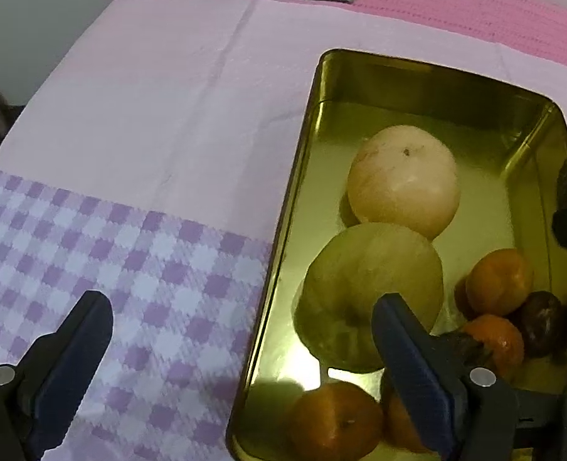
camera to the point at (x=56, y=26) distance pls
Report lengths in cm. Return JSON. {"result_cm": 55.2}
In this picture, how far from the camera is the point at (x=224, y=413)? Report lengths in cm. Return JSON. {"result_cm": 17.5}
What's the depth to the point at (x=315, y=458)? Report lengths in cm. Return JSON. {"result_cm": 14.3}
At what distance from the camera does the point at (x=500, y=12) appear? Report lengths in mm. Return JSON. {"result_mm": 323}
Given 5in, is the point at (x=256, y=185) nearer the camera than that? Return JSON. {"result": false}
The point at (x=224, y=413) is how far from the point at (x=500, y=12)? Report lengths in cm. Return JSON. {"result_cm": 44.3}
